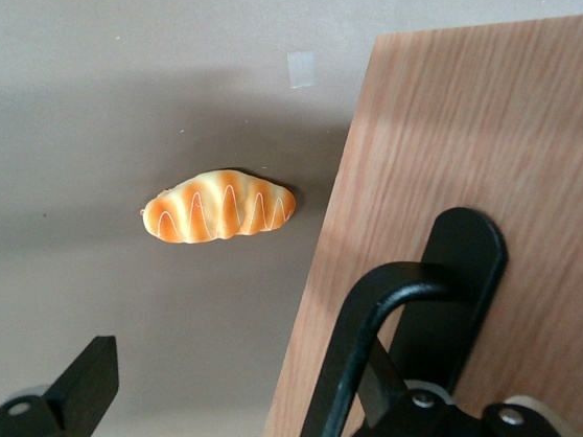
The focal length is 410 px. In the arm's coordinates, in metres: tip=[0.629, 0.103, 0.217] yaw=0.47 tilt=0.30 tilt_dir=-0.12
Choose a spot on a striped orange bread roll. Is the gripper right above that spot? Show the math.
Striped orange bread roll: pixel (219, 207)
Spot straight below the gripper: (186, 174)
Error right in the image ≈ 0.024 m
Error up in the image ≈ -0.022 m
Image right, in the arm's axes = (cos(yaw), sin(yaw)) = (cos(0.47), sin(0.47)) = (0.892, 0.453)
Image up, in the arm's axes = (-sin(yaw), cos(yaw)) = (-0.453, 0.892)
Move = error right × image right + error up × image up = 0.024 × (0.892, 0.453) + (-0.022) × (-0.453, 0.892) = (0.031, -0.009) m
New position = tip + move = (0.629, 0.103) + (0.031, -0.009) = (0.660, 0.094) m
Distance to move = √(0.031² + (-0.009)²) = 0.032 m
Lined up (within 0.02 m)? 0.032 ≥ 0.02, so no
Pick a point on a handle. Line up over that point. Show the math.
Handle: pixel (365, 344)
Spot straight below the gripper: (186, 174)
Error right in the image ≈ 0.033 m
Error up in the image ≈ 0.018 m (as if seen from straight overhead; perspective puts the point's pixel below the landing spot)
Image right, in the arm's axes = (cos(yaw), sin(yaw)) = (cos(0.47), sin(0.47)) = (0.892, 0.453)
Image up, in the arm's axes = (-sin(yaw), cos(yaw)) = (-0.453, 0.892)
Move = error right × image right + error up × image up = 0.033 × (0.892, 0.453) + 0.018 × (-0.453, 0.892) = (0.021, 0.031) m
New position = tip + move = (0.629, 0.103) + (0.021, 0.031) = (0.650, 0.134) m
Distance to move = √(0.021² + 0.031²) = 0.037 m
Lined up to begin with (within 0.02 m)? 0.037 ≥ 0.02, so no
